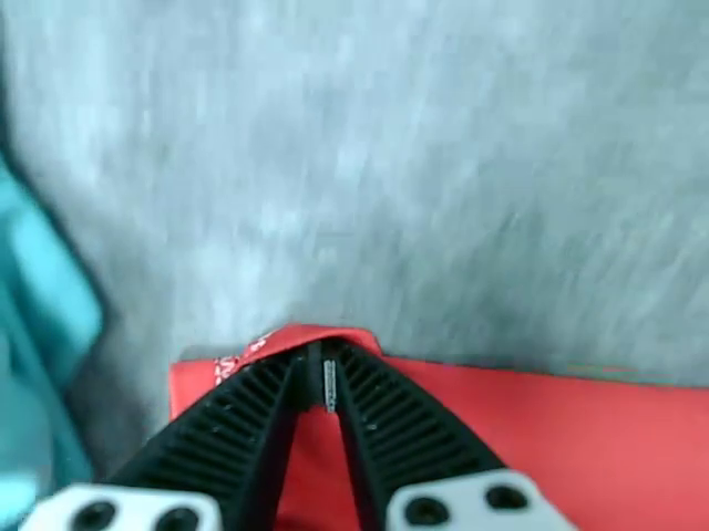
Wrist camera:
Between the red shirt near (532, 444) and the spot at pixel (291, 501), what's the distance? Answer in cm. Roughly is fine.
6 centimetres
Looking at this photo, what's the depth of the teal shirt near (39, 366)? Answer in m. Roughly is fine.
0.10 metres
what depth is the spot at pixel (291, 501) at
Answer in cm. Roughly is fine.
12 centimetres
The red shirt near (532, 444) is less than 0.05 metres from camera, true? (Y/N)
N
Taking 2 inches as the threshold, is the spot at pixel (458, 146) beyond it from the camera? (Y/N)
Y
